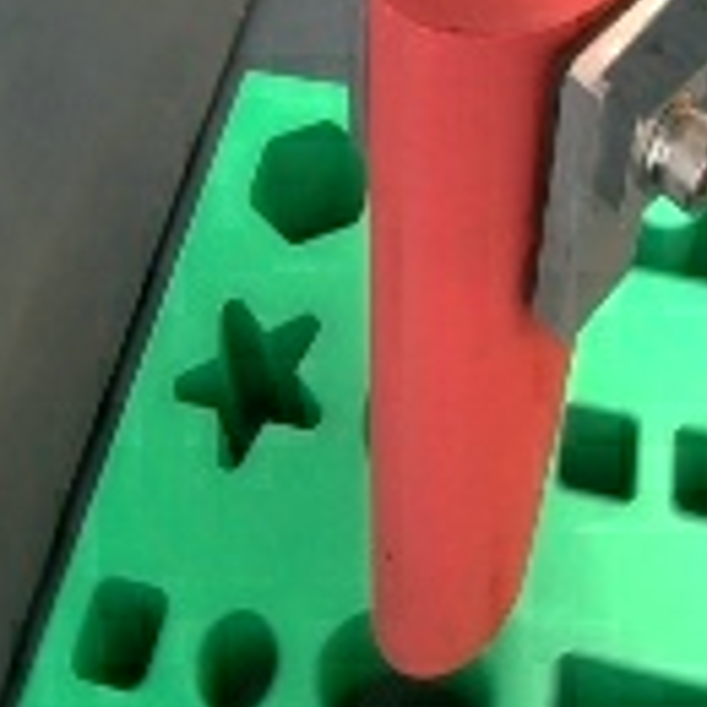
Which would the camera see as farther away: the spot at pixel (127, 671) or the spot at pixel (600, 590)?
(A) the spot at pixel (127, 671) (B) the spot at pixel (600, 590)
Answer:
A
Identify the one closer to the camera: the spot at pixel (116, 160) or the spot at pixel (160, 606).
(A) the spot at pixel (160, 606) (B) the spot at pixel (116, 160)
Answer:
A
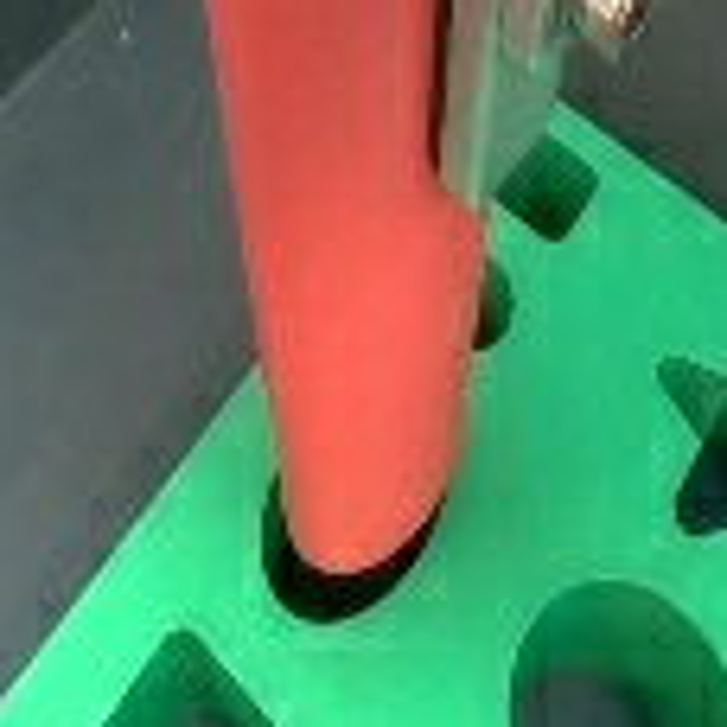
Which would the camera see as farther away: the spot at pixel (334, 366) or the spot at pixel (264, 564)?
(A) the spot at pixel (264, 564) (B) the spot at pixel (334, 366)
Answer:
A
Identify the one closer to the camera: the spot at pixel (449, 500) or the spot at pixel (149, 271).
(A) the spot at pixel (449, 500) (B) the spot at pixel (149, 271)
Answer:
A
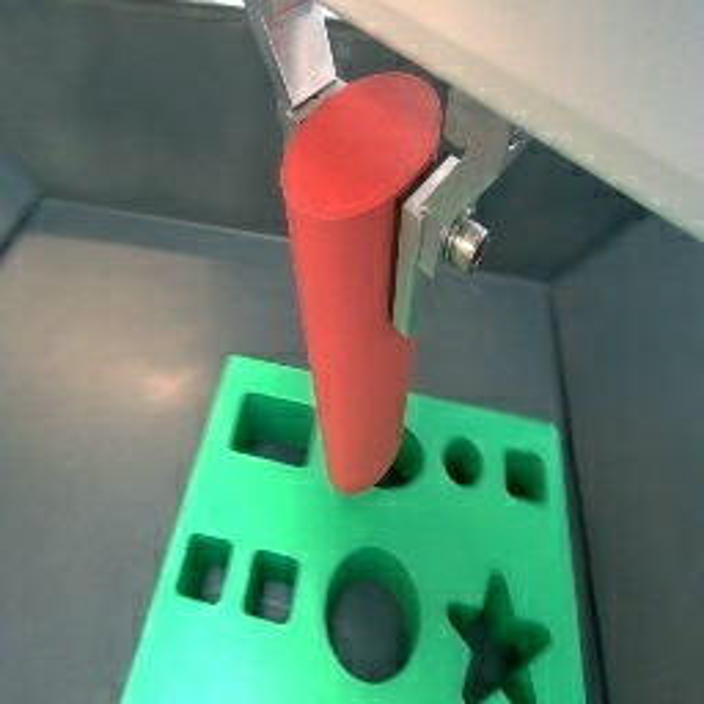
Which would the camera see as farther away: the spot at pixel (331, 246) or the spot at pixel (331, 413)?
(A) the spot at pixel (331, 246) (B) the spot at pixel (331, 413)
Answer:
B
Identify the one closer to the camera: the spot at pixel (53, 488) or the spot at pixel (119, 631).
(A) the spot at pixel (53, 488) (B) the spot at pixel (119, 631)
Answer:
B
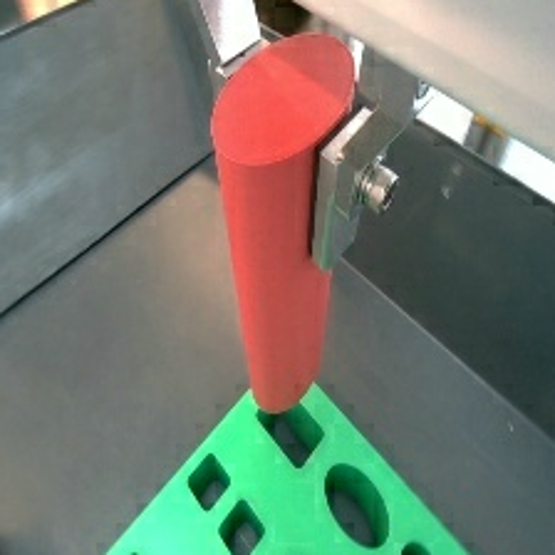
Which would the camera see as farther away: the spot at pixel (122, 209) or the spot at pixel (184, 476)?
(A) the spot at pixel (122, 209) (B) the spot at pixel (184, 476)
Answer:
A
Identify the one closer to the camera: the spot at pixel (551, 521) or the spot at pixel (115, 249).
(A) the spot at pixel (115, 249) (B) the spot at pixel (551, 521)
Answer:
B
